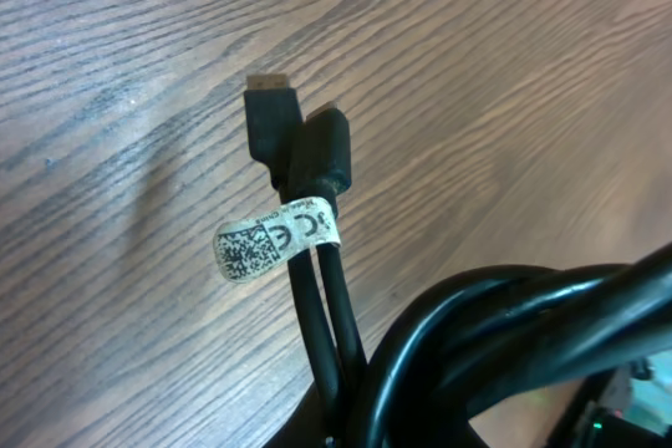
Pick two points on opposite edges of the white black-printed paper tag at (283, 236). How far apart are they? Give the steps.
True size ≈ 2.2 cm
Endpoints: (217, 258), (333, 221)
Size in pixels = sqrt((333 - 217)^2 + (258 - 221)^2) = 122 px
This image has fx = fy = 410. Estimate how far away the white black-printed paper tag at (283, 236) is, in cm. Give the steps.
Distance from the camera = focal length * true size / size in pixels = 410 * 2.2 / 122 = 7.4 cm
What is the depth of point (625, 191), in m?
0.535
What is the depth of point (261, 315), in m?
0.245
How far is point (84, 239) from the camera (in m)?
0.189
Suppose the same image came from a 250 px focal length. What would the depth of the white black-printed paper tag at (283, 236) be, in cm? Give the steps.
Distance from the camera = focal length * true size / size in pixels = 250 * 2.2 / 122 = 4.5 cm
